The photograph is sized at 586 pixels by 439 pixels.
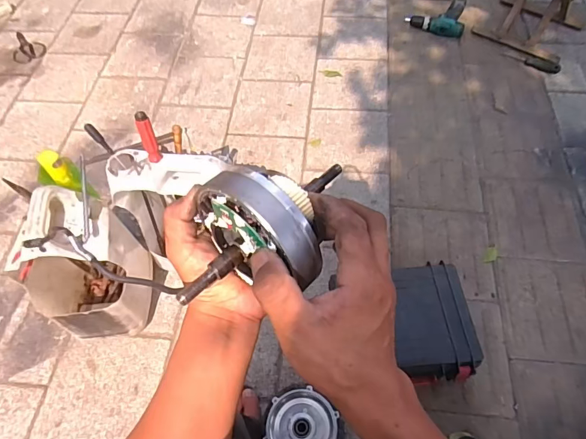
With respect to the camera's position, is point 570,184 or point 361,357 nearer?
point 361,357

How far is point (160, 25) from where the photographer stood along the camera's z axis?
1.530 metres

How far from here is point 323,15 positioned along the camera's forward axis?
4.930 feet

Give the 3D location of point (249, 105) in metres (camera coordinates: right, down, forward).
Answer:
(-0.134, -0.360, 1.286)

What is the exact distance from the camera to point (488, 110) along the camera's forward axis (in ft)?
3.908

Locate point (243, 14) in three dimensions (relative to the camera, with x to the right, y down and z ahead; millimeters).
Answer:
(-181, -764, 1527)

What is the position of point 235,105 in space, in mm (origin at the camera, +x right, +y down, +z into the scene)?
(-179, -361, 1296)

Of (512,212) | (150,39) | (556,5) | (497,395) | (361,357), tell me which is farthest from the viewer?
(150,39)

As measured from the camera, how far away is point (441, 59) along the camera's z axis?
52.07 inches

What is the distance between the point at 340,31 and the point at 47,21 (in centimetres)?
110.1

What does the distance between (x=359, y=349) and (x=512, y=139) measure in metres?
1.068

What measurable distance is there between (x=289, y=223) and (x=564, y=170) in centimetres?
108.3

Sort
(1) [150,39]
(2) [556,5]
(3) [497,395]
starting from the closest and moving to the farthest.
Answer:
(3) [497,395] < (2) [556,5] < (1) [150,39]

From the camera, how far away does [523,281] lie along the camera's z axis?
3.051ft

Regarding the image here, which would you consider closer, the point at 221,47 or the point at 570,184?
the point at 570,184

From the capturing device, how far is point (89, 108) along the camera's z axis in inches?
52.53

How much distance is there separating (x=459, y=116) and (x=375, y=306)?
1092mm

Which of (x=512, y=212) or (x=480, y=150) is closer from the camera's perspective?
(x=512, y=212)

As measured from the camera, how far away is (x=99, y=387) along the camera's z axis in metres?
0.890

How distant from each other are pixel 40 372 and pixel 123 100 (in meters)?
0.849

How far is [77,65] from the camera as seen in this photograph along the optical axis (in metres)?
1.447

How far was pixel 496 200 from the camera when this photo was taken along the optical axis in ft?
3.442

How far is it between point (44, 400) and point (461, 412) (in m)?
0.881
